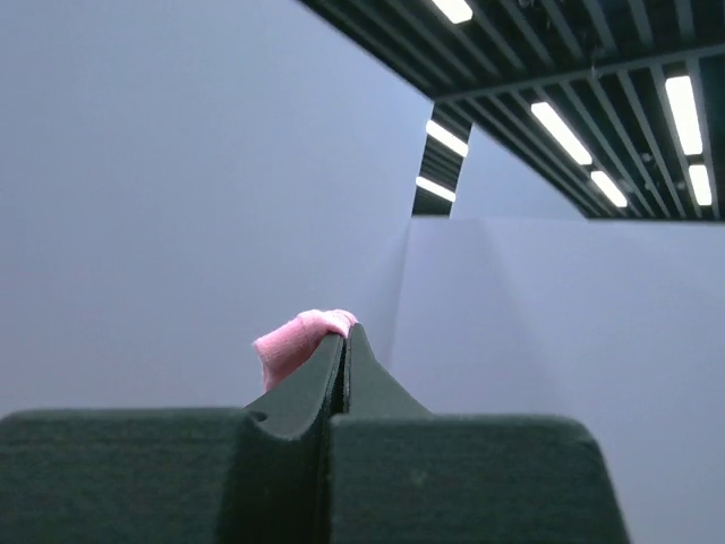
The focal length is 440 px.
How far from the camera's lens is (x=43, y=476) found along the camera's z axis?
3.1cm

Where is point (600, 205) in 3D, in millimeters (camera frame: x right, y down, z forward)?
(1843, -570, 3450)

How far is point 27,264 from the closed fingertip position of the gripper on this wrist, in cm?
46.5

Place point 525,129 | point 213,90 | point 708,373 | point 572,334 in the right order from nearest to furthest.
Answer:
point 213,90 → point 708,373 → point 572,334 → point 525,129

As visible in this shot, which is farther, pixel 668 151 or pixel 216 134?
pixel 668 151

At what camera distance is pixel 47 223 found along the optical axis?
1.531 ft

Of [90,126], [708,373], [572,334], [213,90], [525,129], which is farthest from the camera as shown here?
[525,129]

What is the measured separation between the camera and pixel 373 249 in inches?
33.86

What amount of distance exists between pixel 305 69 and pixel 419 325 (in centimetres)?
51.9

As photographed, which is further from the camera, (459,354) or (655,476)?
(459,354)

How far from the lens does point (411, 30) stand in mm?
2068

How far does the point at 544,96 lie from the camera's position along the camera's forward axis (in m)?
2.267

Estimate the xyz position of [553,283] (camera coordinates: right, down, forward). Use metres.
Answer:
(0.330, 0.010, 0.778)

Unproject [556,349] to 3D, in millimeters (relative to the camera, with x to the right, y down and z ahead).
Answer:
(326, 121, 753)

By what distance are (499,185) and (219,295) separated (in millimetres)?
798

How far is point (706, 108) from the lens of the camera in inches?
85.03

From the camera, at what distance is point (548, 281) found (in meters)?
0.783

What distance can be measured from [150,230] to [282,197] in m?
0.210

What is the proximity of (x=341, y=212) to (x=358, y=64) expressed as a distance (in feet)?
0.880

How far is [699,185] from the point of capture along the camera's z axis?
9.230 feet

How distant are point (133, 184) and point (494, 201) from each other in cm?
85.6

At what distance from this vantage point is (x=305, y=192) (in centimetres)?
72.4

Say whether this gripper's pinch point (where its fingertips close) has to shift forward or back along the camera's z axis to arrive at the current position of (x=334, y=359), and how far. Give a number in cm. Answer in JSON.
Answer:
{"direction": "back", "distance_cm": 4.1}

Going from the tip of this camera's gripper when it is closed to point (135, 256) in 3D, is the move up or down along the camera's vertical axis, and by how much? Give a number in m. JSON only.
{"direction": "up", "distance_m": 0.043}

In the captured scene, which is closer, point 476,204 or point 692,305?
point 692,305

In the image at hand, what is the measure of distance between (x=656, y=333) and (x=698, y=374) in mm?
76

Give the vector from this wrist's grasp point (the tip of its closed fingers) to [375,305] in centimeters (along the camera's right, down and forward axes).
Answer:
(2.5, 3.7, 73.0)
